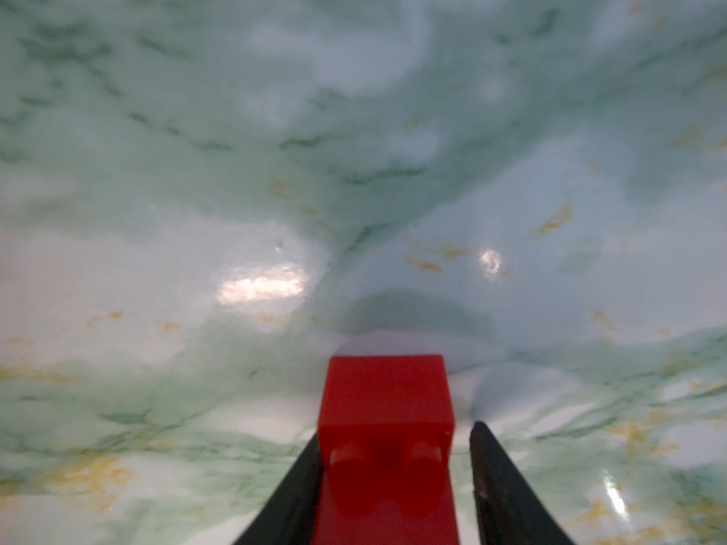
- The spot at (158, 466) further away than the spot at (190, 220)? Return a boolean.
- True
- From where this photo was taken, how far away is the spot at (335, 524)? Tell me briefly.
- Depth: 68 millimetres.
- How far off is the spot at (680, 381) from whoever took this picture? Tell me briefly.
- 86 millimetres.
- The spot at (314, 216) vs the spot at (217, 355): is the first one farther from the camera? Return a boolean.
- False
- Where along the depth axis is the spot at (390, 294), counting from the camera? Tell me briefly.
- About 74 millimetres.
- how far apart the spot at (335, 524) and the spot at (190, 220)
Tell me briefly.
- The distance is about 68 millimetres.
- Next, the distance between the spot at (390, 294) and the spot at (680, 381). Tell me briefly.
- The distance is about 96 millimetres.
